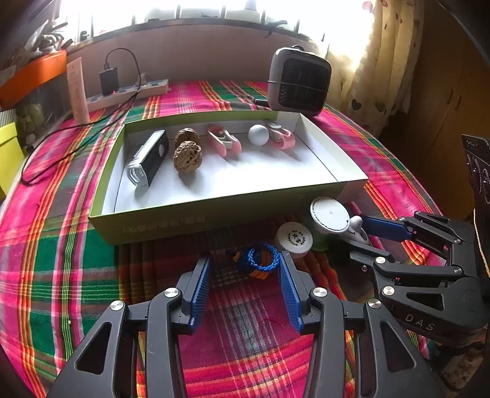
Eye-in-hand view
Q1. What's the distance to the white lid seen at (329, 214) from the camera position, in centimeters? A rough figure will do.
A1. 13 cm, roughly.

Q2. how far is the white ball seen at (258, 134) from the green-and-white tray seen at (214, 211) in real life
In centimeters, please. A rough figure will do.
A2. Somewhere around 13 cm.

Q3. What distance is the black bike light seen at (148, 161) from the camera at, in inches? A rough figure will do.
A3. 6 in from the camera.

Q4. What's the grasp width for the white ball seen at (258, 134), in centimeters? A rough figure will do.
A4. 3 cm wide.

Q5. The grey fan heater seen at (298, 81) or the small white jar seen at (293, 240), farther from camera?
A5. The grey fan heater, by depth.

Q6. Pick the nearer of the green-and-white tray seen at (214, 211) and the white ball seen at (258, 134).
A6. It looks like the green-and-white tray is nearer.

